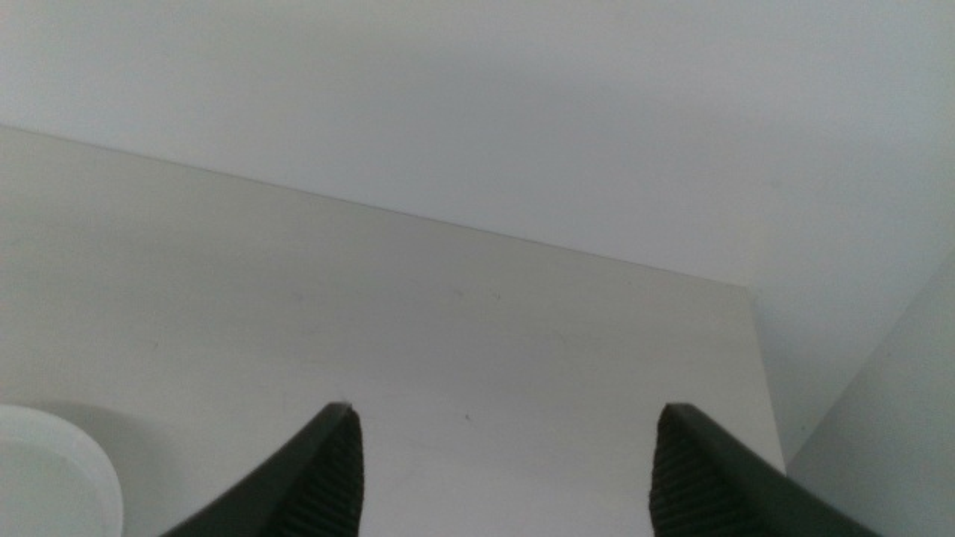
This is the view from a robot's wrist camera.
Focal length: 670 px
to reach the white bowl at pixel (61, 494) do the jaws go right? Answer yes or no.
No.
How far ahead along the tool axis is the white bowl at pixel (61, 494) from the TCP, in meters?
0.223 meters.
